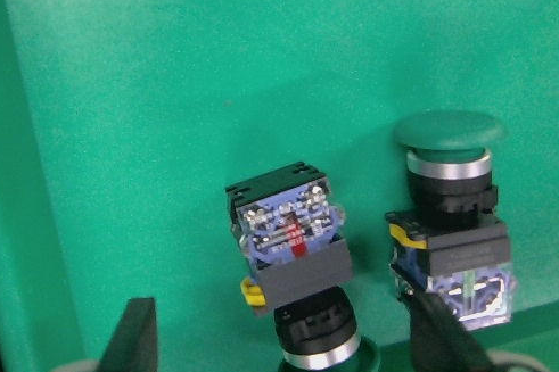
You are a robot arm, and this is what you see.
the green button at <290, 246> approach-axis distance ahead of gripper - 2.1 cm
